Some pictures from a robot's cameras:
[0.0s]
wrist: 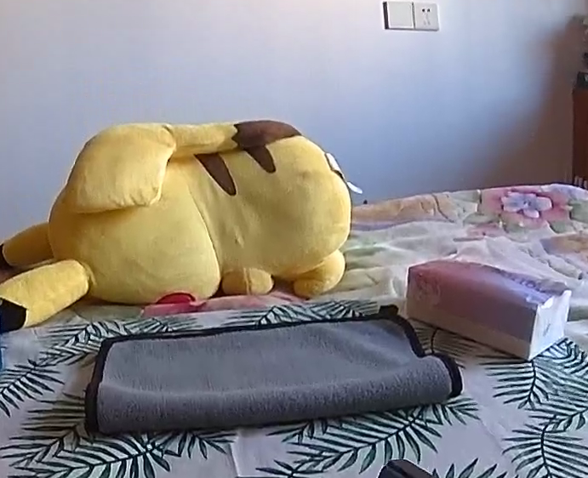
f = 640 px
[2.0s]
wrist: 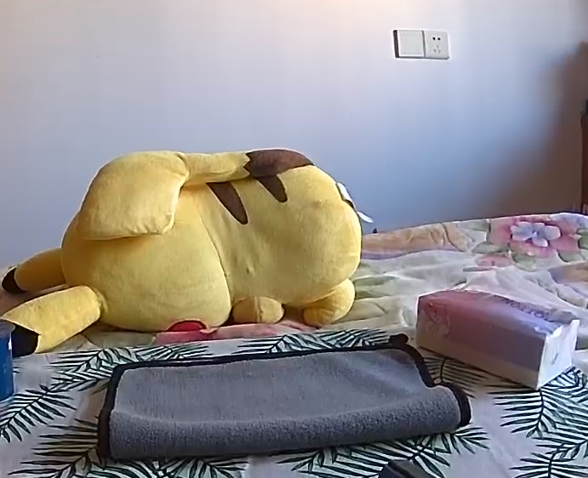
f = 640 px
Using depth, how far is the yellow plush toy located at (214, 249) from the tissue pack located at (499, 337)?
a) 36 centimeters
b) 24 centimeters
a)
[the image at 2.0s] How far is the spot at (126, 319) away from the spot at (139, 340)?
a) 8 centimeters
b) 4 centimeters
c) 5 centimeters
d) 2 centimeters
b)
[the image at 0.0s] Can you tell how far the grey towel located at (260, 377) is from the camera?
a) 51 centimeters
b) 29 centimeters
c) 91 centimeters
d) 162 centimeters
a)
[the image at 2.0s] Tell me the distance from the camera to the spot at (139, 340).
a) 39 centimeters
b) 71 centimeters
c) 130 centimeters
b)
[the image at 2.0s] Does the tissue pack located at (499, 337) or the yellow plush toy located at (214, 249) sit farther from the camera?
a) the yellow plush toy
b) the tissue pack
a)
